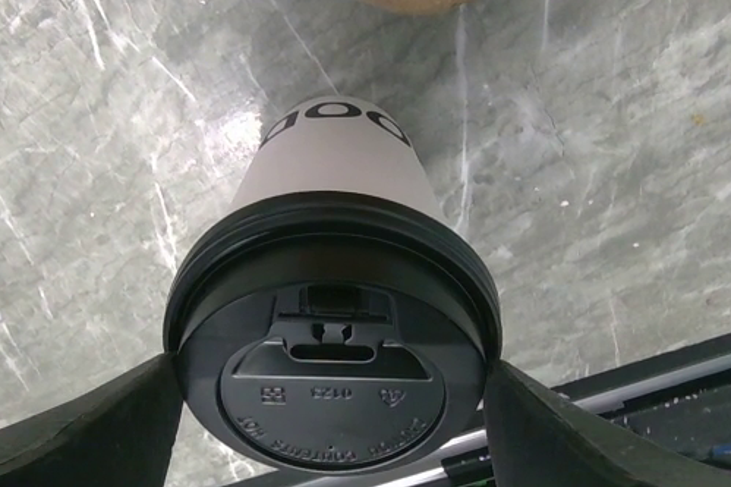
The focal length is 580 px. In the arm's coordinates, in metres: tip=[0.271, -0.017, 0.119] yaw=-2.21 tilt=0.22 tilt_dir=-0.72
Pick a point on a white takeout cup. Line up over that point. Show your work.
White takeout cup: pixel (330, 165)
Spot straight below the gripper: (332, 368)
Gap right in the image ≈ -0.001 m
Gap up in the image ≈ 0.042 m
Image right, in the arm's axes = (cos(yaw), sin(yaw)) = (cos(-2.21), sin(-2.21)) = (-0.597, -0.803)
Image up, in the arm's axes = (-sin(yaw), cos(yaw)) = (0.803, -0.597)
Move = gap right × image right + gap up × image up = -0.001 × (-0.597, -0.803) + 0.042 × (0.803, -0.597) = (0.034, -0.024) m
New position = tip + move = (0.271, -0.017) + (0.034, -0.024) = (0.305, -0.041) m
Length of the move = √(0.034² + (-0.024)²) = 0.042 m
Lined up before the move (within 0.02 m)? 0.042 ≥ 0.02, so no
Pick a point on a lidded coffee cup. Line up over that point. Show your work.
Lidded coffee cup: pixel (330, 342)
Spot straight below the gripper: (332, 368)
Gap right in the image ≈ 0.000 m
Gap up in the image ≈ 0.015 m
Image right, in the arm's axes = (cos(yaw), sin(yaw)) = (cos(-2.21), sin(-2.21)) = (-0.597, -0.803)
Image up, in the arm's axes = (-sin(yaw), cos(yaw)) = (0.803, -0.597)
Move = gap right × image right + gap up × image up = 0.000 × (-0.597, -0.803) + 0.015 × (0.803, -0.597) = (0.012, -0.009) m
New position = tip + move = (0.271, -0.017) + (0.012, -0.009) = (0.283, -0.026) m
Length of the move = √(0.012² + (-0.009)²) = 0.015 m
Lined up before the move (within 0.02 m)? 0.015 < 0.02, so yes
